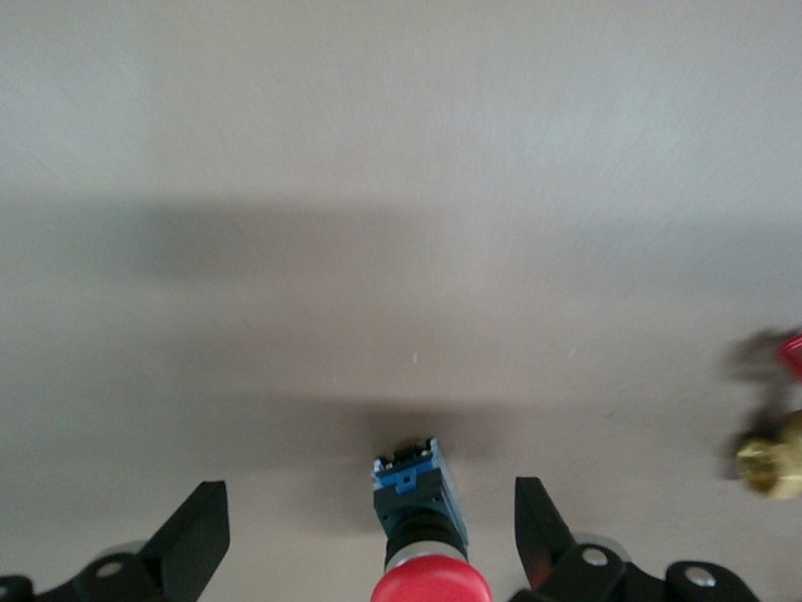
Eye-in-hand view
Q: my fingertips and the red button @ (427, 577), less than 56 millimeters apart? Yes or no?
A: yes
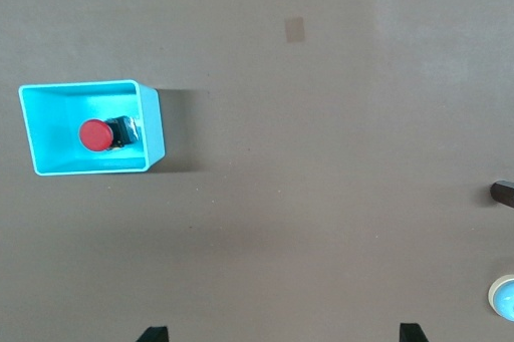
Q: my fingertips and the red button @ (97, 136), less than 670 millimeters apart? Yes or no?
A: yes
